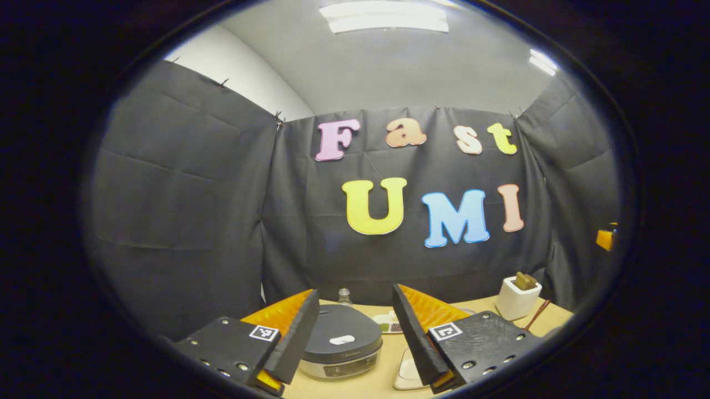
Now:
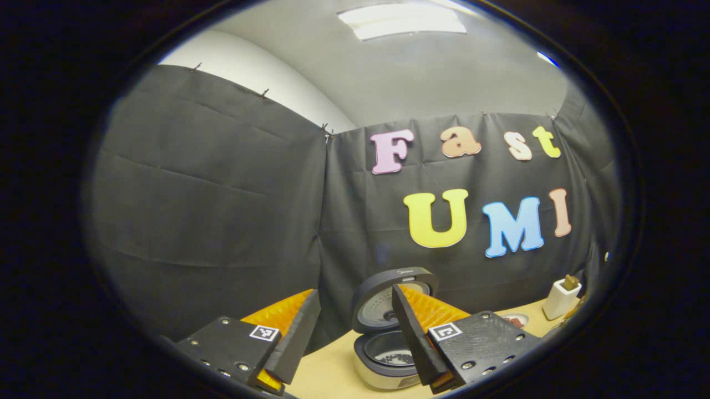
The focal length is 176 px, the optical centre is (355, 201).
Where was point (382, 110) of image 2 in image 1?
[343, 100]
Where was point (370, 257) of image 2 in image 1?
[309, 243]
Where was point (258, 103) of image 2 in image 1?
[216, 92]
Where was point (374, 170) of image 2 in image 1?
[317, 157]
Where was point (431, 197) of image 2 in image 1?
[370, 184]
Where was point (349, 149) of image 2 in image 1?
[297, 137]
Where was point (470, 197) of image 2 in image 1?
[409, 186]
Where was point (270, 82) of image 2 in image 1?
[235, 71]
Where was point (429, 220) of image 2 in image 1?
[365, 207]
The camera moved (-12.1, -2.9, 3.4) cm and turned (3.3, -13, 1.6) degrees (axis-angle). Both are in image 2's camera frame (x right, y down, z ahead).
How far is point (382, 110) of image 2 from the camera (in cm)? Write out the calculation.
Match in image 1: (343, 100)
Lens distortion: too large to triangulate
Estimated depth ~ 254.3 cm
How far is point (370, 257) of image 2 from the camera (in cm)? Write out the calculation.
Match in image 1: (309, 243)
Lens distortion: too large to triangulate
Estimated depth ~ 94.0 cm
